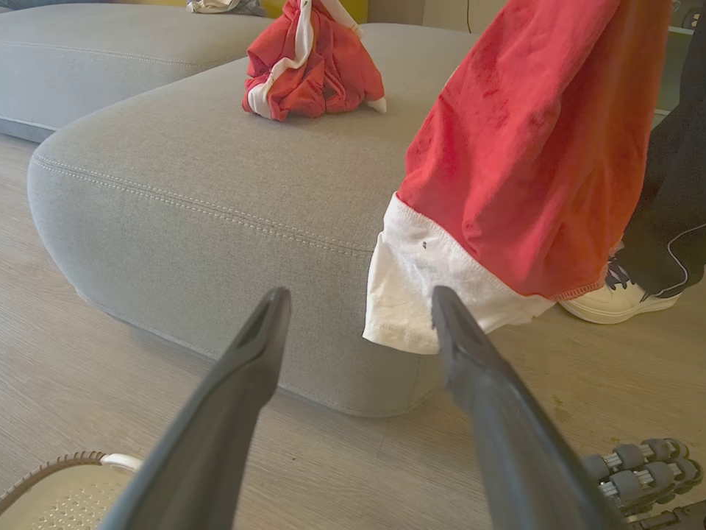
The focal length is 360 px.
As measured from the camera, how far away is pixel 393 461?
49.9cm

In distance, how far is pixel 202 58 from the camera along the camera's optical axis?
0.742 metres

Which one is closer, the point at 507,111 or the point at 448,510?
the point at 507,111

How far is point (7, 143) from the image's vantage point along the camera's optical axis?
3.765ft

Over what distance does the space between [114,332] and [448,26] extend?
1489mm

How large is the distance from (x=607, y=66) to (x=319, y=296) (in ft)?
0.853

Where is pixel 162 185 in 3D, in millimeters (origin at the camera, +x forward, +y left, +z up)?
(365, 191, 80)

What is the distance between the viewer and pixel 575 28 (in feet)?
0.570

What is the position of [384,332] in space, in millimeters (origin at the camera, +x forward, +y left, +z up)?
(277, -24, -52)

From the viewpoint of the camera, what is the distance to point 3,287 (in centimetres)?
71.2

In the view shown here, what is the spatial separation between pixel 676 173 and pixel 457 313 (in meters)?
0.657

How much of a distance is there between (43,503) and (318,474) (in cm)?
29.0

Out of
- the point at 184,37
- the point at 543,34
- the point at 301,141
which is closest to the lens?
the point at 543,34

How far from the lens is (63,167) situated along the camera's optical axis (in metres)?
0.411

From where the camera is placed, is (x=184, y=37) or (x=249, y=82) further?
(x=184, y=37)

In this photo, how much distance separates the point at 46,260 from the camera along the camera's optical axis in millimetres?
769

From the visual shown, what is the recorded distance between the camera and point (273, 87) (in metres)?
0.394

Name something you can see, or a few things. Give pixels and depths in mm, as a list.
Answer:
- white shoe (617, 302): 651 mm
